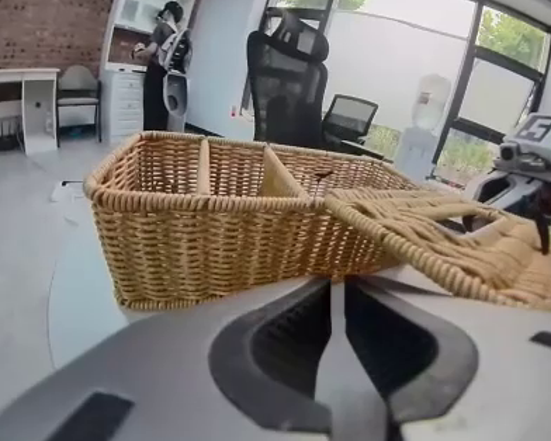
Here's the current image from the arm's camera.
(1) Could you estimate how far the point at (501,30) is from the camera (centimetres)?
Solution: I'd say 77cm.
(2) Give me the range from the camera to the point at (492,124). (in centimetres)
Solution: The point at (492,124) sits about 130cm away.
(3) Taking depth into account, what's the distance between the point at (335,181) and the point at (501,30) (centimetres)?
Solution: I get 286cm.
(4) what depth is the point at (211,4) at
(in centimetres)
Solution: It's about 208cm away.
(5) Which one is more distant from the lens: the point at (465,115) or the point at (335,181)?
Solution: The more distant is the point at (465,115).
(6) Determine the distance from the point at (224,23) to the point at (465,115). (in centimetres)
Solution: Roughly 326cm in a straight line.
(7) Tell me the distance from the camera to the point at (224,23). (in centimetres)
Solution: 211cm or so.
